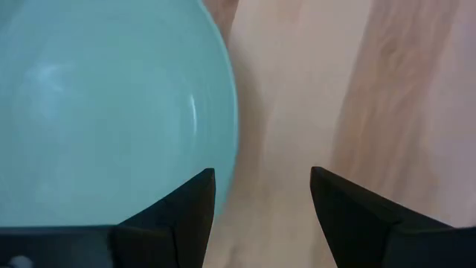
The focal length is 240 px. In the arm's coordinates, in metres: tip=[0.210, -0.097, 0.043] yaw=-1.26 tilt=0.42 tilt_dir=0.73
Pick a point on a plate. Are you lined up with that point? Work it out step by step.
Plate: pixel (104, 111)
Spot straight below the gripper: (270, 167)
Gap right in the picture ~ -0.128 m
Gap up in the picture ~ 0.041 m
Picture right, in the arm's axes = (cos(yaw), sin(yaw)) = (cos(-1.26), sin(-1.26)) = (0.306, -0.952)
Picture up, in the arm's axes = (-sin(yaw), cos(yaw)) = (0.952, 0.306)
Move = gap right * picture right + gap up * picture up = -0.128 * (0.306, -0.952) + 0.041 * (0.952, 0.306) = (0.000, 0.134) m
New position = tip + move = (0.210, -0.097) + (0.000, 0.134) = (0.210, 0.037) m
Length of the move = sqrt(0.000**2 + 0.134**2) = 0.134 m
Lined up (within 0.02 m)? 0.134 >= 0.02, so no
